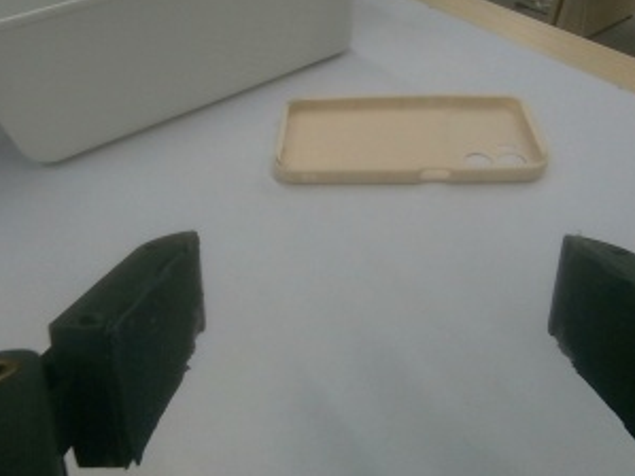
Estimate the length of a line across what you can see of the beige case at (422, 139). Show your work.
Actual span ≈ 16.7 cm
Opposite edges: (281, 139), (540, 139)
Span in the image = 540 - 281 = 259 px
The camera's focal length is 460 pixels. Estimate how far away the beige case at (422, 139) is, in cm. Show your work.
Distance = focal length * actual span / span in the image = 460 * 16.7 / 259 = 29.7 cm
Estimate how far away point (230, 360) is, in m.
0.204
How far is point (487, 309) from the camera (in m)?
0.216
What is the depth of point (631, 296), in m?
0.076
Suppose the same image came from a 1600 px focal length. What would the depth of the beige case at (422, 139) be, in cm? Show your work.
Distance = focal length * actual span / span in the image = 1600 * 16.7 / 259 = 103.2 cm
